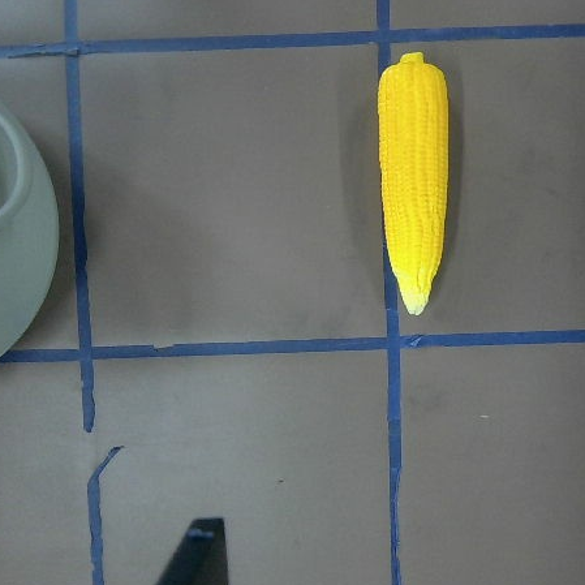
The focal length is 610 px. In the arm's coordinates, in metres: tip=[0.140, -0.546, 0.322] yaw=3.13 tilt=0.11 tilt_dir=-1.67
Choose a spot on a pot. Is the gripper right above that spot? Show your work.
Pot: at (0, 235)
Spot straight below the gripper: (376, 387)
Gap right in the picture ≈ -0.234 m
Gap up in the picture ≈ 0.112 m
Picture right, in the arm's axes = (cos(yaw), sin(yaw)) = (cos(3.13), sin(3.13)) = (-1.000, 0.012)
Picture up, in the arm's axes = (-sin(yaw), cos(yaw)) = (-0.012, -1.000)
Move = gap right × picture right + gap up × picture up = -0.234 × (-1.000, 0.012) + 0.112 × (-0.012, -1.000) = (0.233, -0.115) m
Target = tip + move = (0.140, -0.546) + (0.233, -0.115) = (0.373, -0.661) m
Length of the move = √(0.233² + (-0.115)²) = 0.260 m
Lined up (within 0.02 m)? 0.260 ≥ 0.02, so no
